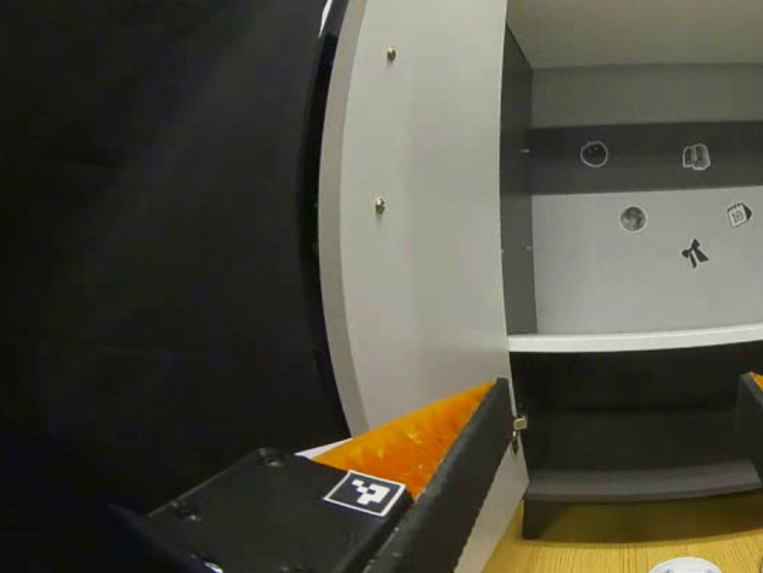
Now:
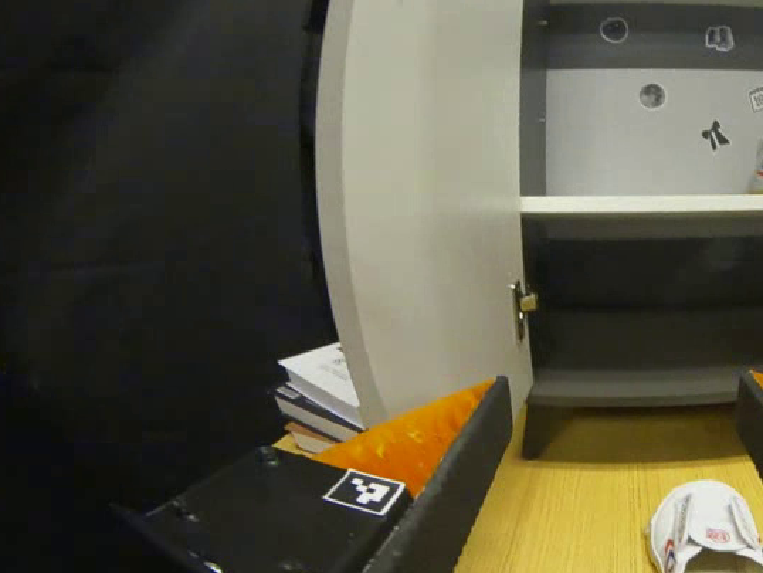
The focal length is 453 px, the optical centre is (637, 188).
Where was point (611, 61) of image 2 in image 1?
[593, 186]
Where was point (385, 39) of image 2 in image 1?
[372, 259]
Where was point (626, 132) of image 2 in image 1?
[609, 257]
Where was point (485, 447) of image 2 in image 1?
on the gripper
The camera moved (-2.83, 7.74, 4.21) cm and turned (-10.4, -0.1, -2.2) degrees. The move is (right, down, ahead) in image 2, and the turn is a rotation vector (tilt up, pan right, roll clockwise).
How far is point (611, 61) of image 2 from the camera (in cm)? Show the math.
In image 1: (593, 186)
Lens distortion: too large to triangulate
Depth by eye ≈ 69.1 cm
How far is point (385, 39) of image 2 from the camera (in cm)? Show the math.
In image 1: (372, 259)
Lens distortion: too large to triangulate
Depth by eye ≈ 17.7 cm
